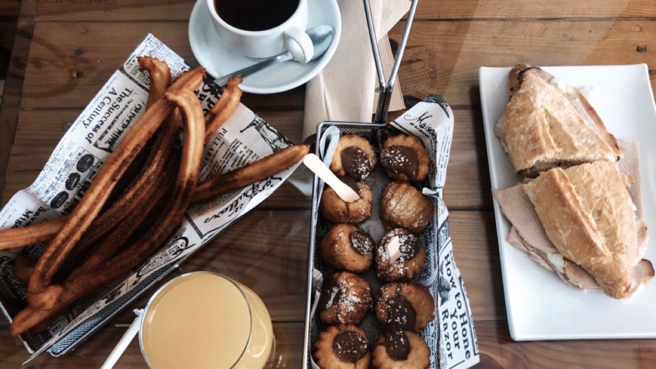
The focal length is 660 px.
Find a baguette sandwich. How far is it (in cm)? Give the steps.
Pixel: (580, 227)
Opposite edges: (516, 185), (653, 276)
Apparent size = √((653 − 516)² + (276 − 185)²) = 164 px
Physical size ≈ 14.1 cm
Depth = focal length × physical size / apparent size = 660 × 14.1 / 164 = 56.7 cm
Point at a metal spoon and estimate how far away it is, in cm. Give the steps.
Pixel: (318, 42)
Opposite edges: (217, 84), (333, 33)
Apparent size = √((333 − 217)² + (84 − 33)²) = 127 px
Physical size ≈ 11.8 cm
Depth = focal length × physical size / apparent size = 660 × 11.8 / 127 = 61.3 cm
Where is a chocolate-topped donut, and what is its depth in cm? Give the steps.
Pixel: (400, 350)
Opposite edges: (373, 348), (430, 353)
Apparent size = √((430 − 373)² + (353 − 348)²) = 57 px
Physical size ≈ 4.5 cm
Depth = focal length × physical size / apparent size = 660 × 4.5 / 57 = 52.1 cm
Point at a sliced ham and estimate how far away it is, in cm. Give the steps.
Pixel: (543, 245)
Opposite edges: (492, 190), (643, 284)
Apparent size = √((643 − 492)² + (284 − 190)²) = 178 px
Physical size ≈ 15.4 cm
Depth = focal length × physical size / apparent size = 660 × 15.4 / 178 = 57.1 cm
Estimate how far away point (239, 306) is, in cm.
49.0
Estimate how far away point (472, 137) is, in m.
0.638
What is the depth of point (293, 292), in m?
0.574
